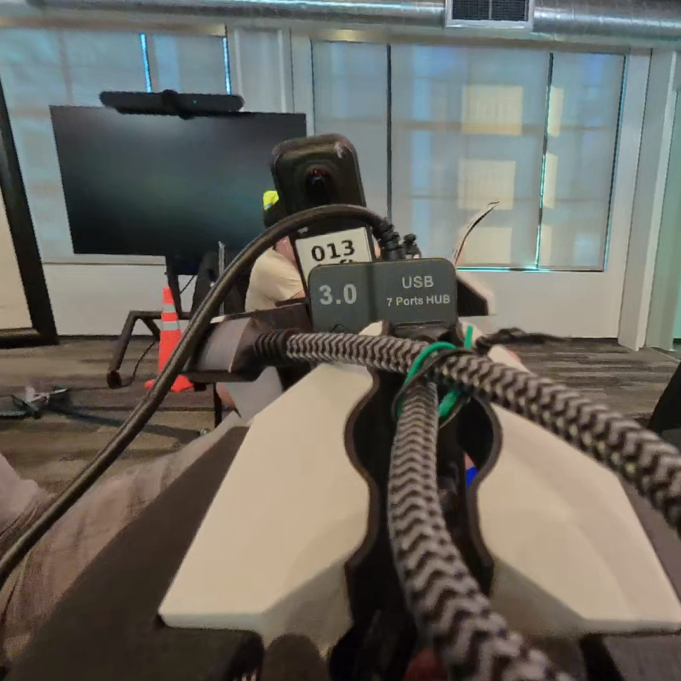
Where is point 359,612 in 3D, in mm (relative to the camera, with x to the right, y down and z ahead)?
(3, 40, 73)

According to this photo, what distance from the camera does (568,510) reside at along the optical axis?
7.1 cm

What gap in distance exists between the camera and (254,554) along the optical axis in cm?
7.2

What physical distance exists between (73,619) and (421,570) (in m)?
0.043

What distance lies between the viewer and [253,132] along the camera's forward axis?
3665 mm

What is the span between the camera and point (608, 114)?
4.785 meters

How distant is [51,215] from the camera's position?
529.0 cm

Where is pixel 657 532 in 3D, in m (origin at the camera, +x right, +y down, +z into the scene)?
(0.047, 0.028, 0.066)

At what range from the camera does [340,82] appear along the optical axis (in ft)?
16.429

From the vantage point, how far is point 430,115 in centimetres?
497.7

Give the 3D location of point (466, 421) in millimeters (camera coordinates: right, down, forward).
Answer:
(27, 17, 102)

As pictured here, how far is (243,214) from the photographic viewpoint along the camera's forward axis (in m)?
3.749

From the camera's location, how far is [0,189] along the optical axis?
67.3cm
